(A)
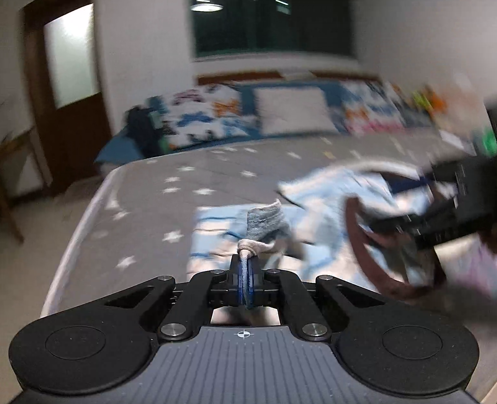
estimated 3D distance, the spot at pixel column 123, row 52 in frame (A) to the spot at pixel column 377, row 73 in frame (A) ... 2.7m
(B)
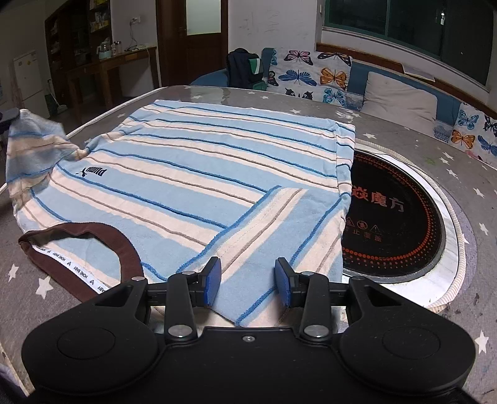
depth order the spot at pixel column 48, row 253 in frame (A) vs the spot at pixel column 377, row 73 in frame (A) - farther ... The spot at pixel column 377, row 73 in frame (A)
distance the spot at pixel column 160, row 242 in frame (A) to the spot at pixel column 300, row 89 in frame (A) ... 1.9m
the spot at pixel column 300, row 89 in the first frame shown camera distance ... 1.8m
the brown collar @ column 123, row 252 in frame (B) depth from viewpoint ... 0.2m
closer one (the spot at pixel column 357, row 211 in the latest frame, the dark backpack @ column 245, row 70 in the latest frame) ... The spot at pixel column 357, row 211 in the latest frame
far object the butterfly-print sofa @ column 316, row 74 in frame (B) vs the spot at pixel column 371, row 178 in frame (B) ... The butterfly-print sofa @ column 316, row 74 in frame (B)
